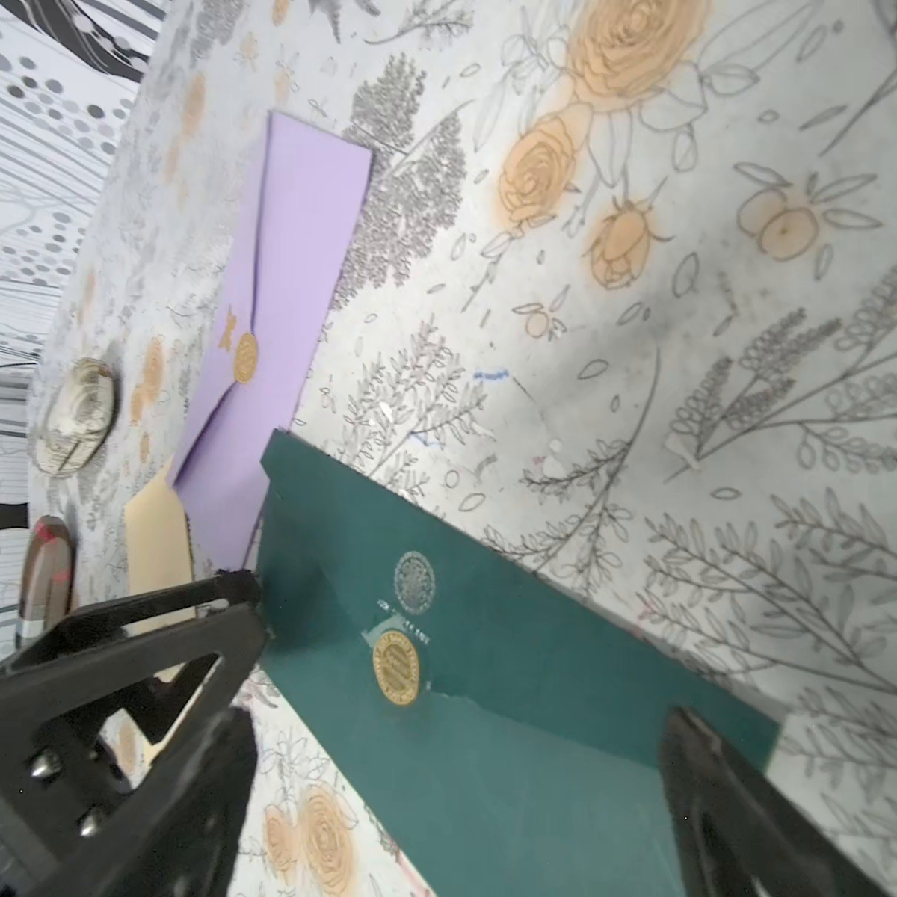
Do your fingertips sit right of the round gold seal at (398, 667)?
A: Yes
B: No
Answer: A
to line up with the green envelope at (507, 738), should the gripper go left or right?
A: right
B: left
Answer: A
